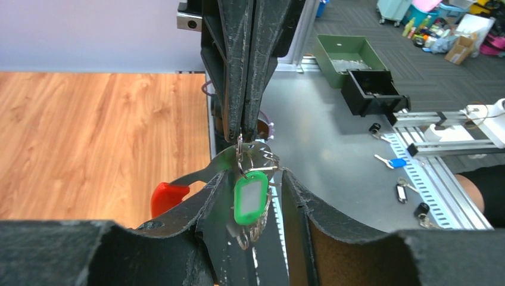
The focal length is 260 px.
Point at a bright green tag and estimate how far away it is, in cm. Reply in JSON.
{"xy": [251, 187], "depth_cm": 13.5}
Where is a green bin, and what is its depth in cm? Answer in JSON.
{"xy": [344, 53], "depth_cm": 92.2}
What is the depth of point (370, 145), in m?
0.664
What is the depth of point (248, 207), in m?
0.139
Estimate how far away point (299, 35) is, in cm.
78.5
